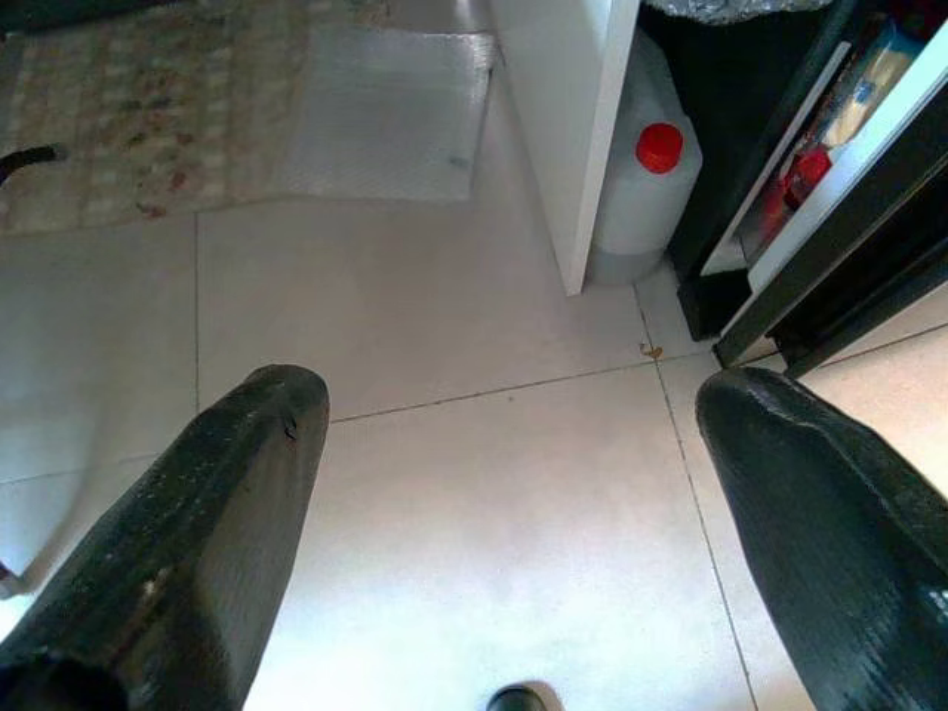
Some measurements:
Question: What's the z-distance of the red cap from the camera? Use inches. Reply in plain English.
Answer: The red cap sits about 21.2 inches away.

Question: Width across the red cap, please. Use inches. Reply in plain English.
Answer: Roughly 1.5 inches.

